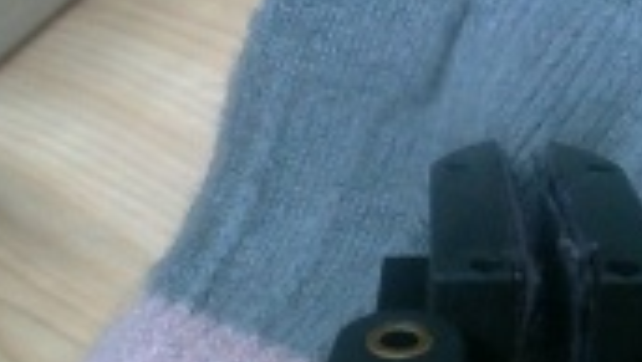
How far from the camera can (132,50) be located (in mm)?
316

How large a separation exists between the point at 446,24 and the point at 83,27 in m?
0.24

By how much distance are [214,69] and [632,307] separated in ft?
0.81

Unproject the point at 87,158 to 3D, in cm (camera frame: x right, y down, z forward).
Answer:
(-7.7, -0.8, 28.8)

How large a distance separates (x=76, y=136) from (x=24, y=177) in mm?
22

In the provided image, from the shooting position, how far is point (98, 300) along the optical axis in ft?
0.83

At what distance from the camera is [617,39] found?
10.6 centimetres

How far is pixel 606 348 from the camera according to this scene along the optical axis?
72mm

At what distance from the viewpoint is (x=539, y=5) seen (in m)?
0.11

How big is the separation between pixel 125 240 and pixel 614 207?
205 mm

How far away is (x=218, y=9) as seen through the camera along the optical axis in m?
0.32

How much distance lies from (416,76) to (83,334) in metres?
0.17

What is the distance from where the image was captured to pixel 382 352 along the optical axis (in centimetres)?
6.8

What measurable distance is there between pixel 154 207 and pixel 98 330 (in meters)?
0.04

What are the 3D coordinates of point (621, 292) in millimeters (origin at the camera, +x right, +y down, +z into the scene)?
(27, 10, 70)

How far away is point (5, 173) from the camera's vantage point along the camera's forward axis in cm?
29.2

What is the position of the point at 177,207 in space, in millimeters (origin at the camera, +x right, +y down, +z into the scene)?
(-45, 8, 269)

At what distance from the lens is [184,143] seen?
285mm
